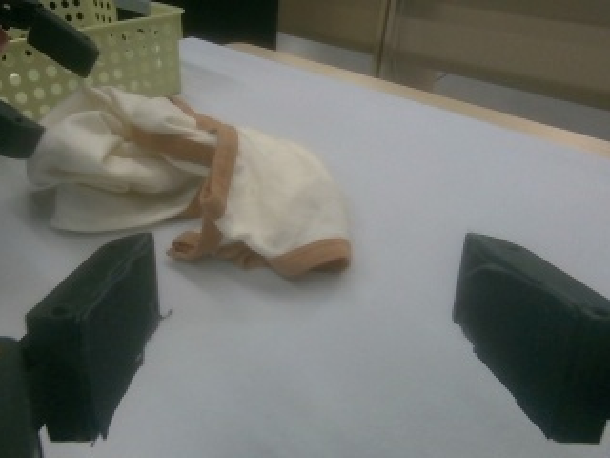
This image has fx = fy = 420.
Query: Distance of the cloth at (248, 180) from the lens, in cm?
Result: 22.6cm.
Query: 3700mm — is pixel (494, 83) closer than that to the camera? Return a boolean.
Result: True
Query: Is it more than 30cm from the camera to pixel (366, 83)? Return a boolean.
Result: True
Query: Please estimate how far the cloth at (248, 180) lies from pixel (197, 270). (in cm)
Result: 5.9cm
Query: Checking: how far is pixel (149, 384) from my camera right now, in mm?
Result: Estimated at 174mm.
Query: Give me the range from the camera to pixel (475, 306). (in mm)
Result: 91mm from the camera.
